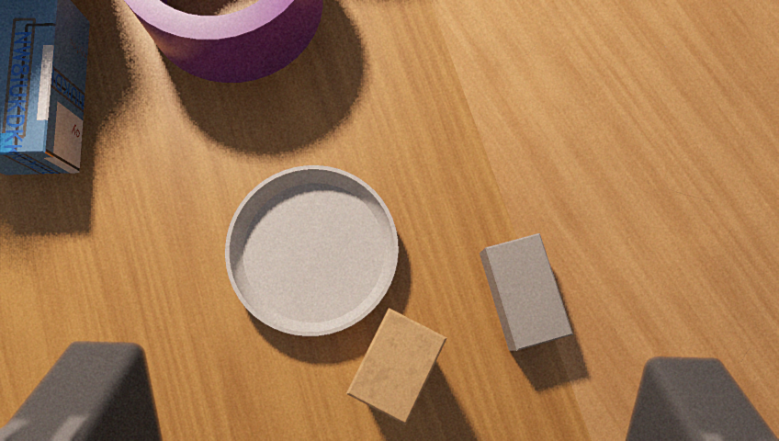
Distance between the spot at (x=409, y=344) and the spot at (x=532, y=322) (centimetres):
9.9
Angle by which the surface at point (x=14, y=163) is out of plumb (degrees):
0
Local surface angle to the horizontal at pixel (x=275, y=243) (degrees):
0
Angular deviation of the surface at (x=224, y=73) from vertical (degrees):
0
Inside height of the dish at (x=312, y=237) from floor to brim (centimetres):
1.0
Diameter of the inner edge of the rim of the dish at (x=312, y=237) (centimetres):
8.2
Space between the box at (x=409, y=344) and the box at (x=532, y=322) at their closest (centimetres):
3.9
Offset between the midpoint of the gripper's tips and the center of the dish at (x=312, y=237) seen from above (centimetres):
6.5
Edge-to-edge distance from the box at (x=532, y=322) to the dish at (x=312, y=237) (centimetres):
4.3
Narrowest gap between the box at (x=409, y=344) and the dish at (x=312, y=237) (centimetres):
0.7
